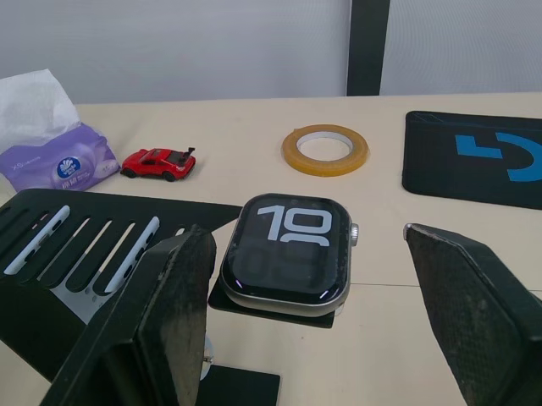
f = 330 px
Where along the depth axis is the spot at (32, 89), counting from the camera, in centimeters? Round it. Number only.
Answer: 41
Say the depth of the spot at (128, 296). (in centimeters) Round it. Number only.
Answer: 6
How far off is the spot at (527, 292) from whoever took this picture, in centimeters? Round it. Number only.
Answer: 6
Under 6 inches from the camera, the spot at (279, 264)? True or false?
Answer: true
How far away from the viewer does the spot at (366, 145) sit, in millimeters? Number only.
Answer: 444
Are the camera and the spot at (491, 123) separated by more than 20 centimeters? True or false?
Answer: true
